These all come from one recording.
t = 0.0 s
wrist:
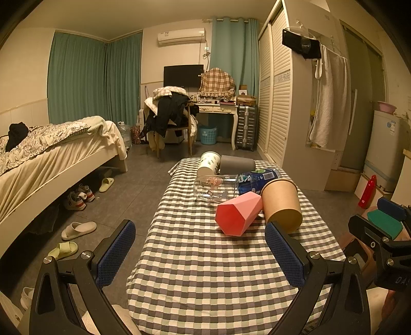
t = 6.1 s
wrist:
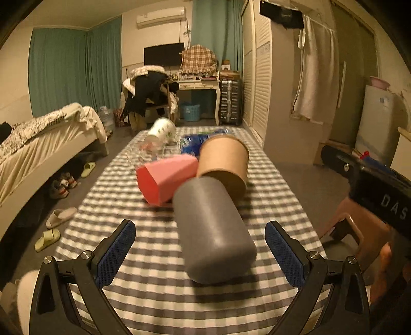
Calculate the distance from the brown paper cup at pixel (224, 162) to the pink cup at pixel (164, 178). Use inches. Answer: 3.3 inches
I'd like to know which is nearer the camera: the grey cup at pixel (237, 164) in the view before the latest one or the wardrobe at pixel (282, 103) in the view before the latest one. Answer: the grey cup
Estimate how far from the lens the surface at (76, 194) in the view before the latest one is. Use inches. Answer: 40.4 inches
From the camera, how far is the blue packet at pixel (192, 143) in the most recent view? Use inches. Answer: 11.6 inches
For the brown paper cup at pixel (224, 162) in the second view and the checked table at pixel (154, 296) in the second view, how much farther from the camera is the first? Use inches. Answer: 3.2 inches
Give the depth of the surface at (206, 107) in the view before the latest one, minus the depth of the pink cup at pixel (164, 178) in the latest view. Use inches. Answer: 80.1 inches
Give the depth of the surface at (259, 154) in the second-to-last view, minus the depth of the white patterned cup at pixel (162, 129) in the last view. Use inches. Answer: 75.6 inches
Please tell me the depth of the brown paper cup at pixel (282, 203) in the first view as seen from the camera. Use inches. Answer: 10.0 inches
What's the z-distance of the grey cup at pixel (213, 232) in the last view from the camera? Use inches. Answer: 5.0 inches
